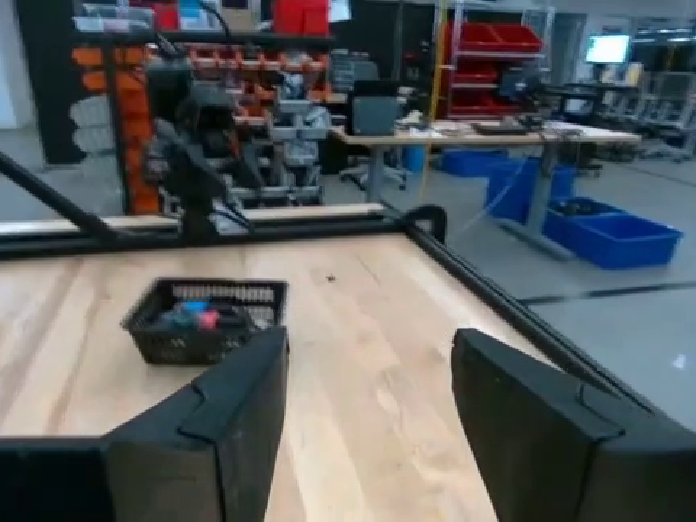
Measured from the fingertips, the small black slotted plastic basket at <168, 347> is 39.7 centimeters away.
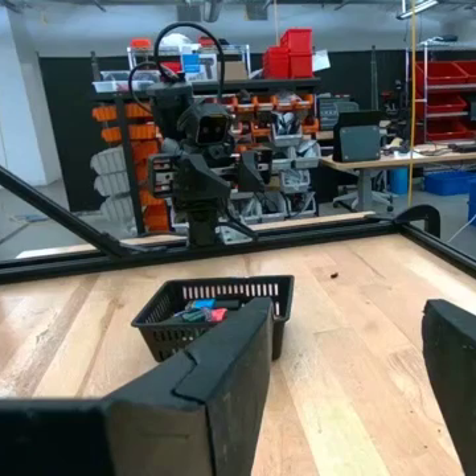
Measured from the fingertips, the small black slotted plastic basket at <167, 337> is 35.5 centimeters away.
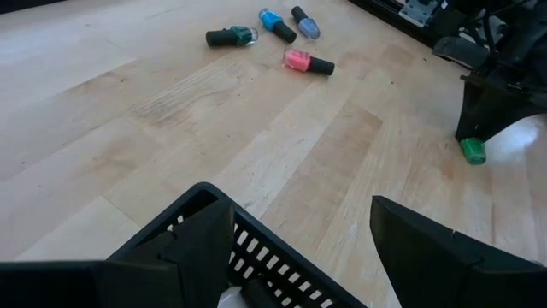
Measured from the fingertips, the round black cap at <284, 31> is 30.4 centimeters away.
